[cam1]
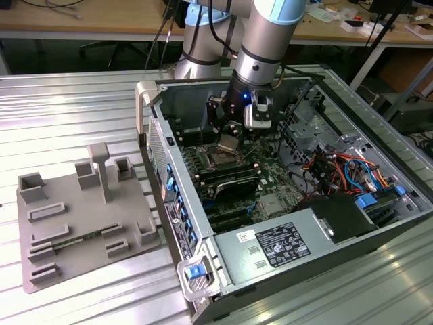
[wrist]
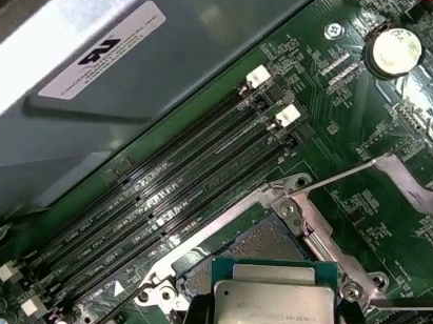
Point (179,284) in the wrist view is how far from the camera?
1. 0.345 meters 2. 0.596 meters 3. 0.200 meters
3.
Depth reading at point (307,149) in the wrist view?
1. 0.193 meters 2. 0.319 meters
1.
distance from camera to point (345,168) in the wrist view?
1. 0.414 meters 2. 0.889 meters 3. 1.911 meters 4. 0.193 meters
4.
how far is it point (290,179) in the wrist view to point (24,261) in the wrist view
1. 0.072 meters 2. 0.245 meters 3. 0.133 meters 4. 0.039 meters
3.
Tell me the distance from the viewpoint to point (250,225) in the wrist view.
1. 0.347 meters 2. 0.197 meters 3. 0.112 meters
2.
